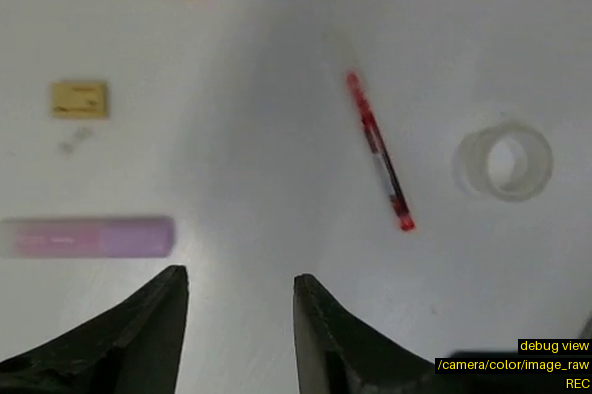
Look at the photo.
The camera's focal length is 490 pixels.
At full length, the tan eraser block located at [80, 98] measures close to 3 centimetres.
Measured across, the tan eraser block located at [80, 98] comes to 2 centimetres.
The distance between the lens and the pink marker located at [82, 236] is 33 centimetres.
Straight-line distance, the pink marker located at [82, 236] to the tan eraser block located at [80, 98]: 9 centimetres.
